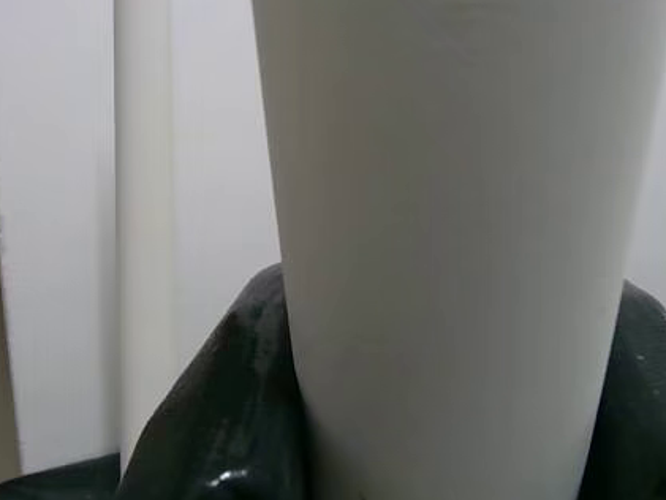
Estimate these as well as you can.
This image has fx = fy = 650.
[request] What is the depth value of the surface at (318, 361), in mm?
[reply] 62
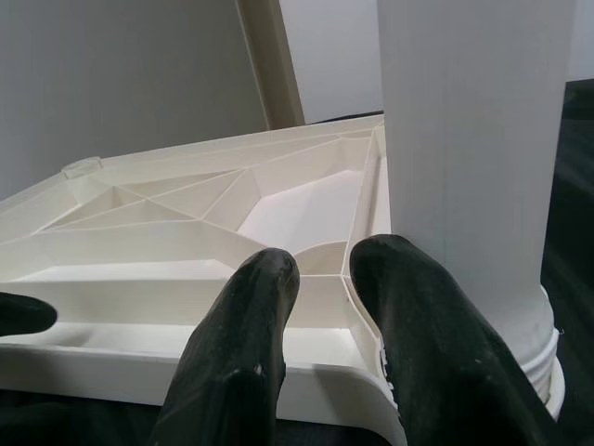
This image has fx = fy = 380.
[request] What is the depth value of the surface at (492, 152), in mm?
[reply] 74
